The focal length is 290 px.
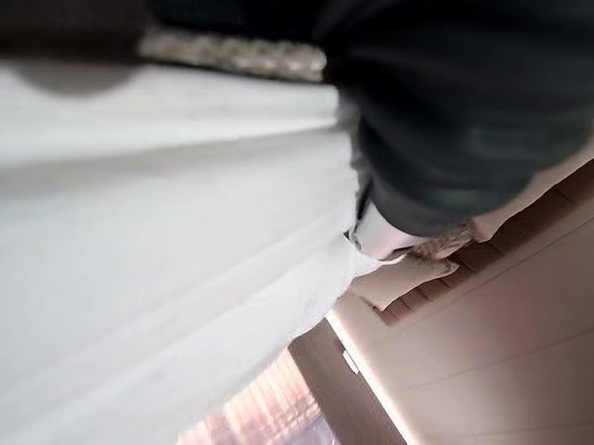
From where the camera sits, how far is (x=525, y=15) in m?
0.089

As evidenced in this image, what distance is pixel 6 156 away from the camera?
8.9 centimetres

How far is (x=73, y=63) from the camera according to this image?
91mm

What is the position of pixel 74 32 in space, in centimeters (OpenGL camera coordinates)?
(-7.3, 6.6, -9.1)

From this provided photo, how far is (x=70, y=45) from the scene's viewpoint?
0.091 m

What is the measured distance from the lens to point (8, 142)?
0.088 meters

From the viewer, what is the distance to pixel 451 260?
45.65 inches

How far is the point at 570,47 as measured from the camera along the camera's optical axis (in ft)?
0.300

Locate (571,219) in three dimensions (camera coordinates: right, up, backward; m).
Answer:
(0.864, 0.066, -0.934)

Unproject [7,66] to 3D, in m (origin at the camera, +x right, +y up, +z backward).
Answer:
(-0.085, 0.050, -0.082)

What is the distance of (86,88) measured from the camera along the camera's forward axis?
95 millimetres

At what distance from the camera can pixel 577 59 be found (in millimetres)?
94
